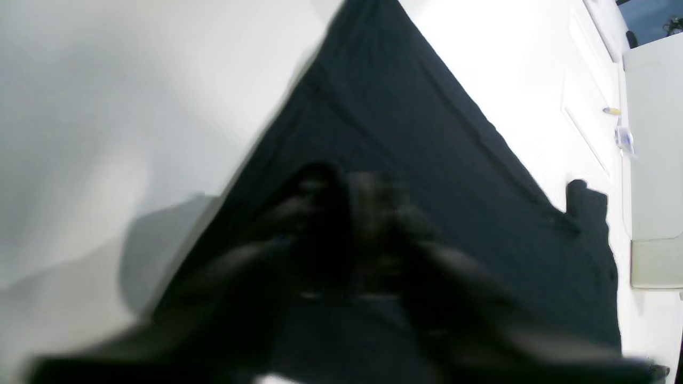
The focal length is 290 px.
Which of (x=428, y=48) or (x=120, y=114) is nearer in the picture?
(x=120, y=114)

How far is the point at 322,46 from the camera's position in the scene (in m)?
0.213

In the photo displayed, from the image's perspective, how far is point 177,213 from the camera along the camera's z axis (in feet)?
0.485

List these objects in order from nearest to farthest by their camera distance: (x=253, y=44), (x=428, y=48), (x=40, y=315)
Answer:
(x=40, y=315), (x=253, y=44), (x=428, y=48)

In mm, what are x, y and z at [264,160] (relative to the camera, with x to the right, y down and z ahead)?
(-50, -21, 175)

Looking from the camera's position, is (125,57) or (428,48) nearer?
(125,57)

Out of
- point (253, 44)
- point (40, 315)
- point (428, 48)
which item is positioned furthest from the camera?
point (428, 48)

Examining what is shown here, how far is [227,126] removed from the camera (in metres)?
0.168

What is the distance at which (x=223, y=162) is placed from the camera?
16.3 cm

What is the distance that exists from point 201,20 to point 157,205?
0.114 m

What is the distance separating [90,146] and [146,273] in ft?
0.215

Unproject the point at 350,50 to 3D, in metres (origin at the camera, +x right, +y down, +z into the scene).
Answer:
(0.003, -0.113, 0.227)

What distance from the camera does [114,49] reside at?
148mm

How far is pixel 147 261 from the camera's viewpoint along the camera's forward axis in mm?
138

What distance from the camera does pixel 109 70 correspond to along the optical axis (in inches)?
5.70

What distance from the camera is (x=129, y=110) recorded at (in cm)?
14.6

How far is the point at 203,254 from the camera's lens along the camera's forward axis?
0.150m

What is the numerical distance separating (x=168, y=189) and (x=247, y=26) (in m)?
0.116

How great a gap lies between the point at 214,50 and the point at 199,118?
1.77 inches

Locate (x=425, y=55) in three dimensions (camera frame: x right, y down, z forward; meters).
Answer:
(0.073, -0.131, 0.271)

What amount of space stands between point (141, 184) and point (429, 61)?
25.1cm

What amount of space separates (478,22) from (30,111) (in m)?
0.388
